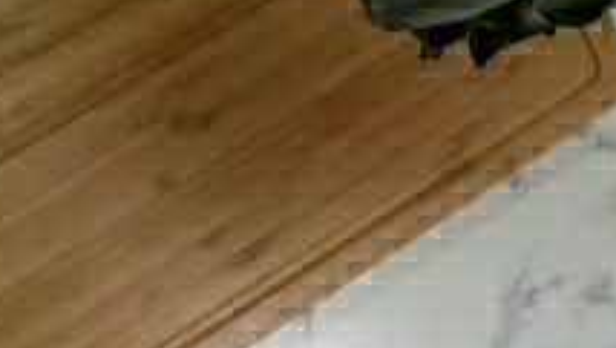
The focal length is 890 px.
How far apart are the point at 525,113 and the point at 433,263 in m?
0.086

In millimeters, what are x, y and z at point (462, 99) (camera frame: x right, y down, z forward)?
(75, -37, 436)

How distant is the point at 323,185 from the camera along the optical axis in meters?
0.426

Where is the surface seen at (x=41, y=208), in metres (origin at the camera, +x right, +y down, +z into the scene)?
(-0.125, 0.016, 0.418)

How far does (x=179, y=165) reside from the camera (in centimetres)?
42.4

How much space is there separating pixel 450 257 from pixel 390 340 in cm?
5.1

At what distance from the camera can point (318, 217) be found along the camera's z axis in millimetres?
423

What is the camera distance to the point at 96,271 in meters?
0.415

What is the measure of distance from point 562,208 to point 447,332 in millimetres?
86

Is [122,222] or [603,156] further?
[603,156]

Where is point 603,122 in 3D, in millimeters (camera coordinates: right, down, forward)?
(151, -26, 456)

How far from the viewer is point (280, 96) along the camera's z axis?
432 mm

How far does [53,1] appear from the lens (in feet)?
1.425

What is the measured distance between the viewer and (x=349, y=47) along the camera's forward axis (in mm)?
438

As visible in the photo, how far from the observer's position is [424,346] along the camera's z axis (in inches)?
17.12

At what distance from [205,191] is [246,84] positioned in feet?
0.182

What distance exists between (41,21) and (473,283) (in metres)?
0.247

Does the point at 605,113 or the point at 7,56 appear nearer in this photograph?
the point at 7,56

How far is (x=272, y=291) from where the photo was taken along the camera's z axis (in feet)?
1.370

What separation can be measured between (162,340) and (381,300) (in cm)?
10.8
